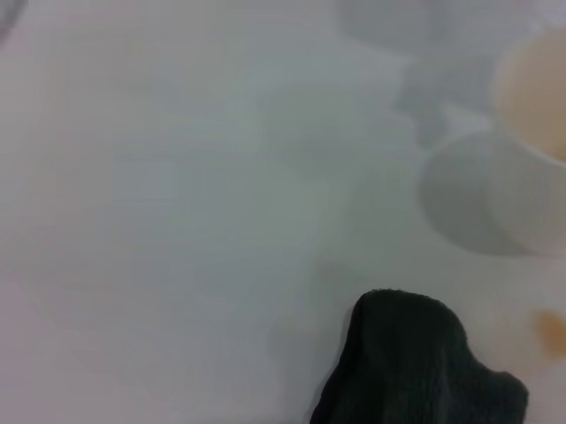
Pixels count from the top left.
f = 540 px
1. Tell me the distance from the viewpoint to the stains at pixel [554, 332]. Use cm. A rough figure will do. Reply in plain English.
Its depth is about 23 centimeters.
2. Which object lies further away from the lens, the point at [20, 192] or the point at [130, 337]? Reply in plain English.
The farther one is the point at [20, 192].
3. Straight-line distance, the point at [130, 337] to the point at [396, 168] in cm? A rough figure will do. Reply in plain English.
Somewhere around 16 centimeters.
